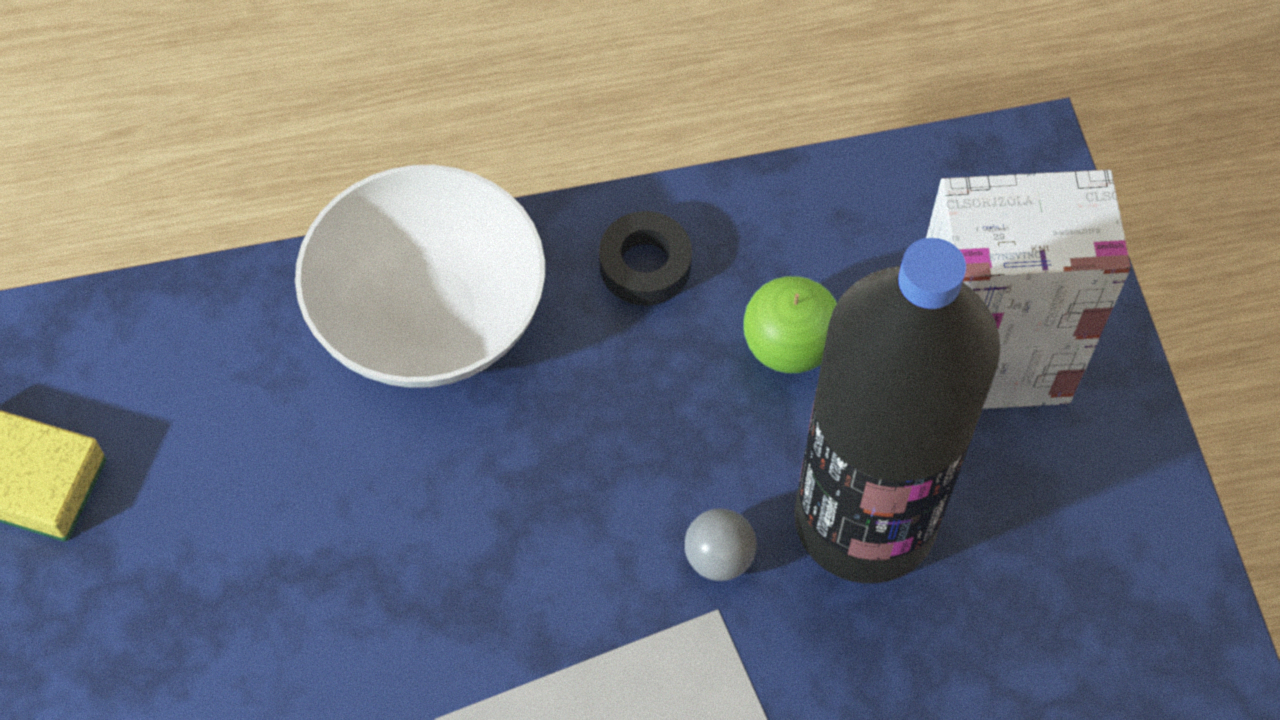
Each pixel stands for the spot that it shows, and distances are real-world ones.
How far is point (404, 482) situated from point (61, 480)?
0.672ft

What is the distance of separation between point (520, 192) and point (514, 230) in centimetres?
84.5

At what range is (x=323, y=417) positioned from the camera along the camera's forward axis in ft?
4.121

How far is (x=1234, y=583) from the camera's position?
1.208 metres

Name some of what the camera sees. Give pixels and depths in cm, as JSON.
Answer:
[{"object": "bottle", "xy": [894, 414], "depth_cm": 100.0}, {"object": "ball", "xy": [720, 544], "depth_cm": 117.4}]

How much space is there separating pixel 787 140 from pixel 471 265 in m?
0.904

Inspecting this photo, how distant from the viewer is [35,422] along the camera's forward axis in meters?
1.222

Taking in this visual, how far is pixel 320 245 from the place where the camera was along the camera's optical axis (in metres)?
1.267

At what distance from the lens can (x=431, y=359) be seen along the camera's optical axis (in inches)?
49.96

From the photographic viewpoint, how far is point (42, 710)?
117.0 centimetres

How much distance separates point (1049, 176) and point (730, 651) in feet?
1.092

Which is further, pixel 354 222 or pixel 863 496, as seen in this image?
pixel 354 222

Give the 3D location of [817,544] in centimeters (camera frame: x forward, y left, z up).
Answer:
(119.1, -10.5, -11.0)

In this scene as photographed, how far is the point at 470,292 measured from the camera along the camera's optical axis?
1292 millimetres

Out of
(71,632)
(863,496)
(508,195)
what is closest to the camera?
(863,496)

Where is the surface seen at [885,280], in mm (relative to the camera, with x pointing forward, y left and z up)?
(988, -121, 39)

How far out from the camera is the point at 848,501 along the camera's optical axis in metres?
1.111
